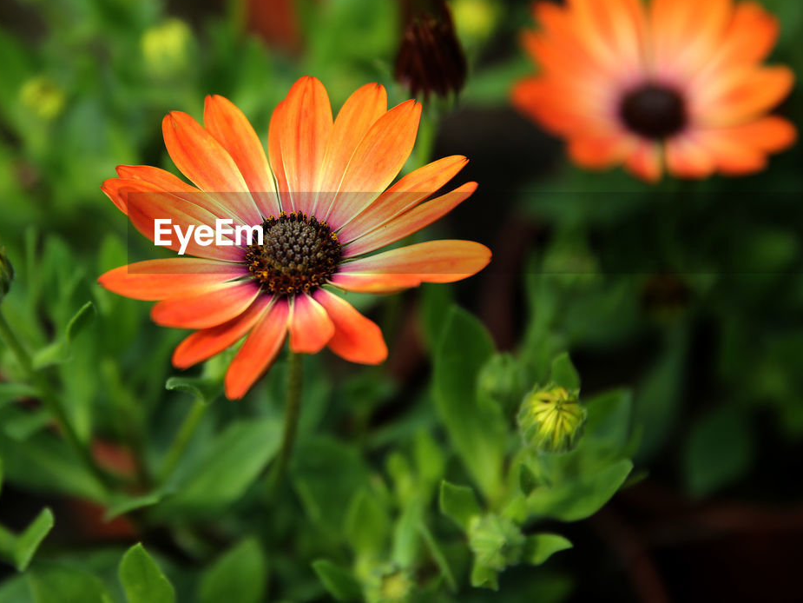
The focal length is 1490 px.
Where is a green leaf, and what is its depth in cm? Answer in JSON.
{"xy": [467, 400], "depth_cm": 27.1}
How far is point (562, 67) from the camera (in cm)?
31.7
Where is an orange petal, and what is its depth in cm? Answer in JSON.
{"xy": [167, 277], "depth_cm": 22.0}
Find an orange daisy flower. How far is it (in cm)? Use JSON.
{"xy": [295, 227], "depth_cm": 24.0}
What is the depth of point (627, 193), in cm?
35.8
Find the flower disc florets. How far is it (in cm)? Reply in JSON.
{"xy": [293, 255], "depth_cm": 23.6}
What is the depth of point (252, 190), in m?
0.237
